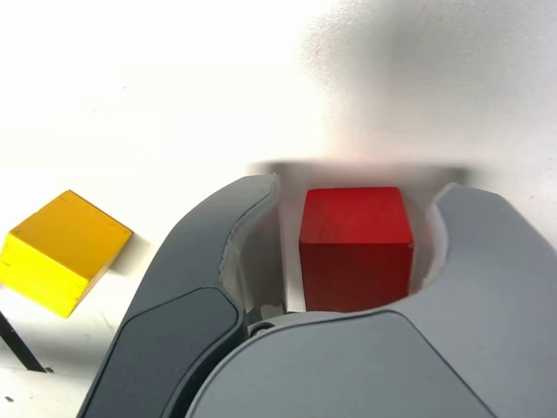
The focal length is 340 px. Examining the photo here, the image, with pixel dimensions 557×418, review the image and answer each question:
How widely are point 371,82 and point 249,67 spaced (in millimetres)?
47

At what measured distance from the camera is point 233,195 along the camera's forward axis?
10.6 centimetres

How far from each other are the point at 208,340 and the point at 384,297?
0.08 meters

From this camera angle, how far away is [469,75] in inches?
4.76

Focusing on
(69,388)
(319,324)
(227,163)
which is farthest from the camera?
(69,388)

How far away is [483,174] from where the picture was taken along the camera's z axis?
0.458 feet

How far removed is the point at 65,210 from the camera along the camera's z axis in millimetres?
171

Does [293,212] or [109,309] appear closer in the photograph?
[293,212]

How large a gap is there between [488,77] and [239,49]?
9.1 cm

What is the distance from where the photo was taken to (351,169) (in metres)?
0.15

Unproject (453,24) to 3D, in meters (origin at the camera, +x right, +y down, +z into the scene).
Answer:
(0.058, -0.062, 0.113)

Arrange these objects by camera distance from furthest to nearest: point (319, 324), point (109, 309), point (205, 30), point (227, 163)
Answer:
1. point (109, 309)
2. point (227, 163)
3. point (205, 30)
4. point (319, 324)

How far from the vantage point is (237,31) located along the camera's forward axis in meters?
0.13

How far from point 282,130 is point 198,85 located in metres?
0.04

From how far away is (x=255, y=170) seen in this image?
0.512 feet

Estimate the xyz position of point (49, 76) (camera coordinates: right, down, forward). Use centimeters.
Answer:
(-10.0, -5.8, 14.7)

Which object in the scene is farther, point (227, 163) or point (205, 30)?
point (227, 163)

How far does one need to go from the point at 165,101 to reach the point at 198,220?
7.4cm

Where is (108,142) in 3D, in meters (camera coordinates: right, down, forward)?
(-0.081, -0.032, 0.160)

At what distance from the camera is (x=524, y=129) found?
0.419 ft

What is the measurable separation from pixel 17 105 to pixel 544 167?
230 mm

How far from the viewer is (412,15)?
114 millimetres

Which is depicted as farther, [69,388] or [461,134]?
[69,388]
